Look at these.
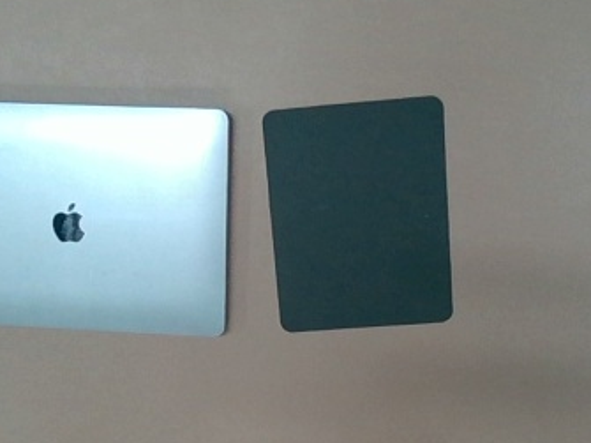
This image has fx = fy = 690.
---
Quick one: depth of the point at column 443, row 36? about 624 mm
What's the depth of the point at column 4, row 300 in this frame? about 664 mm
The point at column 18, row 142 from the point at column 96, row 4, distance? about 145 mm
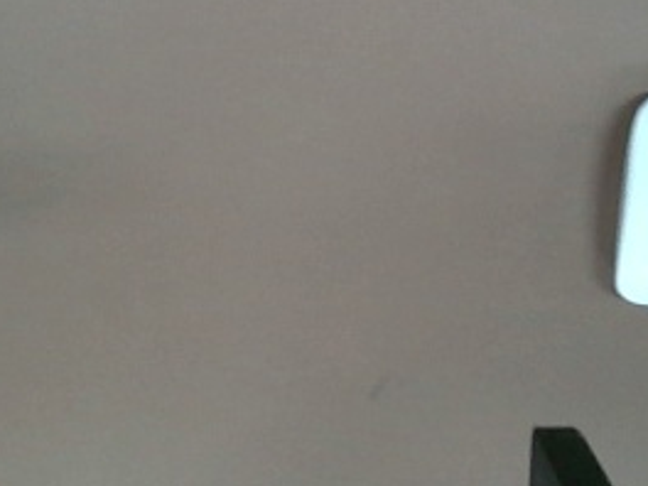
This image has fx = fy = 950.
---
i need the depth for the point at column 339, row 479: about 547 mm
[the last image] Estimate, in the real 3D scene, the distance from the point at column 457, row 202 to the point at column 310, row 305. about 94 mm
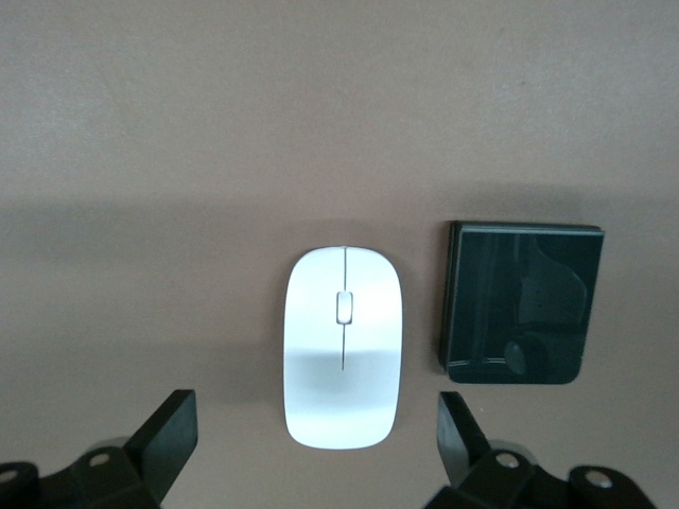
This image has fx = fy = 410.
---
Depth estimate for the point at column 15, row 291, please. about 208 mm
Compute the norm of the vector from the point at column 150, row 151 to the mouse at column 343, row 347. about 131 mm
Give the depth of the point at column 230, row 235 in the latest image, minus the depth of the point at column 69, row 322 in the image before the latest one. -301 mm
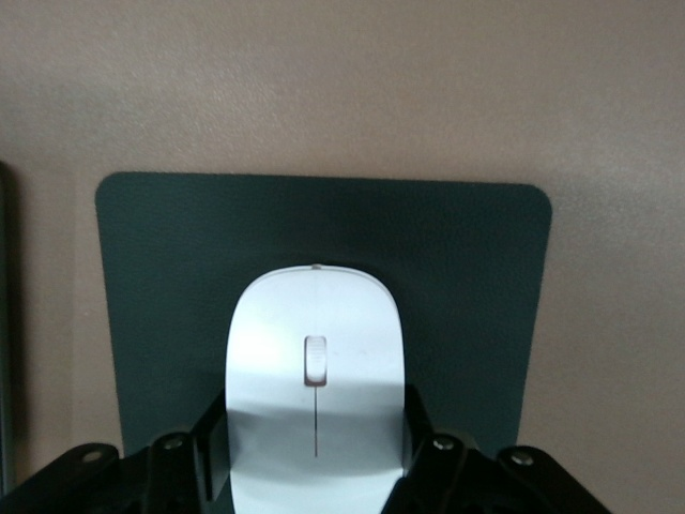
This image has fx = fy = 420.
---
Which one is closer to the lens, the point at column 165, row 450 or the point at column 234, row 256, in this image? the point at column 165, row 450
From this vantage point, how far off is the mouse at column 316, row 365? about 142 mm
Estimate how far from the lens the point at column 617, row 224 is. about 152 mm
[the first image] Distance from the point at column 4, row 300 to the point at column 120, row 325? about 118 mm
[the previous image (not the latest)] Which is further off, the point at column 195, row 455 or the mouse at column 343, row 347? the point at column 195, row 455
